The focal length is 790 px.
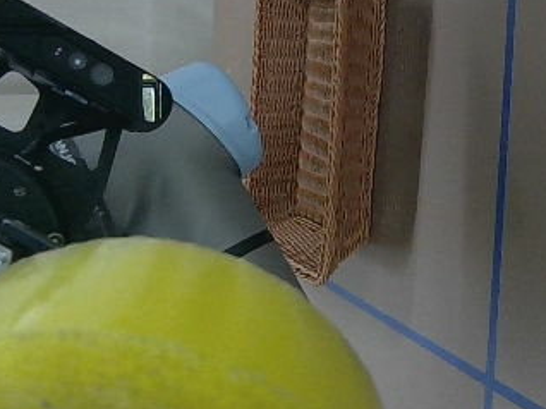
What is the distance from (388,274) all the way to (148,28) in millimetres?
1212

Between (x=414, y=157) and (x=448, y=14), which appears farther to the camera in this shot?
(x=414, y=157)

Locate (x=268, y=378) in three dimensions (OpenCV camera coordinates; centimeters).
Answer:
(-0.1, 2.8, 13.2)

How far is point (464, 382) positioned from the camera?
699 millimetres

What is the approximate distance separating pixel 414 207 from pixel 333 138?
4.10 inches

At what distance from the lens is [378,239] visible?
0.826 metres

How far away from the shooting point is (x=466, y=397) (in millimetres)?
698

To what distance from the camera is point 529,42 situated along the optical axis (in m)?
0.597

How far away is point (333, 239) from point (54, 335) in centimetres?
69.2

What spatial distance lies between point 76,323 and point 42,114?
9.13 inches

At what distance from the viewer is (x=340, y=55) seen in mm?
765

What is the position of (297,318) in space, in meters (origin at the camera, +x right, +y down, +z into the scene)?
(0.005, 0.023, 0.164)

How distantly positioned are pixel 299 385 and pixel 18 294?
0.050m

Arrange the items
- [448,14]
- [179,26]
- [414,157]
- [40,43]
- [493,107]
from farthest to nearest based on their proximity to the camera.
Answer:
1. [179,26]
2. [414,157]
3. [448,14]
4. [493,107]
5. [40,43]

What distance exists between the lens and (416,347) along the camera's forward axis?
0.768 meters

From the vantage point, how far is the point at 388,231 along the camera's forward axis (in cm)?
80.7

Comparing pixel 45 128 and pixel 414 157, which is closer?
pixel 45 128

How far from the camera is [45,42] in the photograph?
32.5cm

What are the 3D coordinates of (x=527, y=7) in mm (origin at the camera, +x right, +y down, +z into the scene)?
(197, -152, 597)

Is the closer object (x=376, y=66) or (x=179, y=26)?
(x=376, y=66)

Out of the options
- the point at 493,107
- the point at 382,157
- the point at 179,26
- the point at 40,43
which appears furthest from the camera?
the point at 179,26

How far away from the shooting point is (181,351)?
128 millimetres

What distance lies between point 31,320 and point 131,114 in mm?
223
